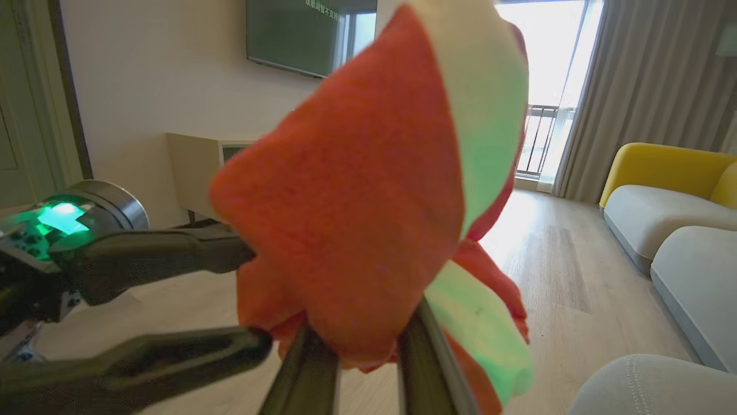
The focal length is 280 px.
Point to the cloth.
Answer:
[357,202]

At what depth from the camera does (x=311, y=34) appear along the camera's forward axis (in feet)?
5.799

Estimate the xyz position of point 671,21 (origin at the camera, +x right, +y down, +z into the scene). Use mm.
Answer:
(2685, -1645, 2332)

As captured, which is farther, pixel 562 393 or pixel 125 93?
pixel 125 93

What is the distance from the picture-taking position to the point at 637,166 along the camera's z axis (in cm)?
206.9

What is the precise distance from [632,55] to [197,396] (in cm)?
388.2

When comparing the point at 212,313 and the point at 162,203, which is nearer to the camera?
the point at 212,313

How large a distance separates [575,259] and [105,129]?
7.550 ft

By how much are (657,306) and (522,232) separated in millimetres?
775

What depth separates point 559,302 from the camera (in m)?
1.109

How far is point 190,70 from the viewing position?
1.328m

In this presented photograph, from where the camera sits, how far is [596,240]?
5.945 feet

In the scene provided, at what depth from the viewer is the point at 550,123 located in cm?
306.3

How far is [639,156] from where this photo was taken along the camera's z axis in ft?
6.739

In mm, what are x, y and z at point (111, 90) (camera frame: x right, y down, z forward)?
(-1037, -474, 1115)

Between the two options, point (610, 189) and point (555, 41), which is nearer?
point (610, 189)

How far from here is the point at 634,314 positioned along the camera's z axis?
1.061 meters

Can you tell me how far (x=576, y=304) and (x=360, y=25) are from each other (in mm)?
2204
